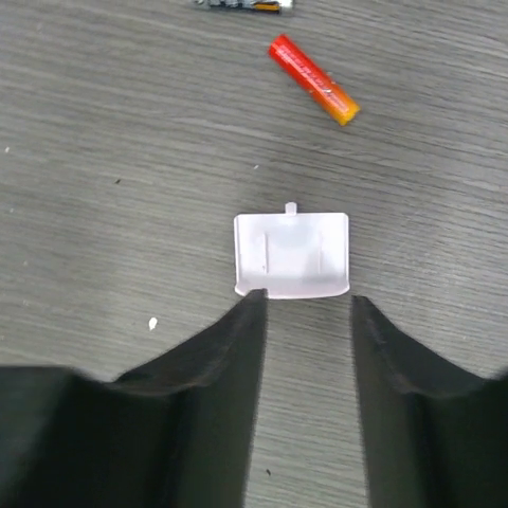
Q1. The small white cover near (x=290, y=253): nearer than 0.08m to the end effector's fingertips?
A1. yes

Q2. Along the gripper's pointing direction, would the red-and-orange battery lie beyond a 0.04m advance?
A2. yes

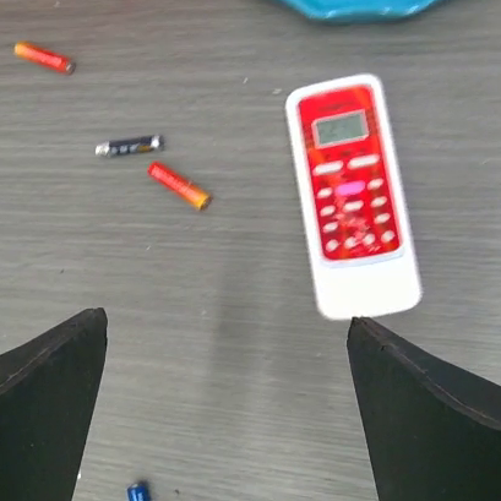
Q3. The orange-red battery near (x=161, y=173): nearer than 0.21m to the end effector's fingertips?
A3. yes

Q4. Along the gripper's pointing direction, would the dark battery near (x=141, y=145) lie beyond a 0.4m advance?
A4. no

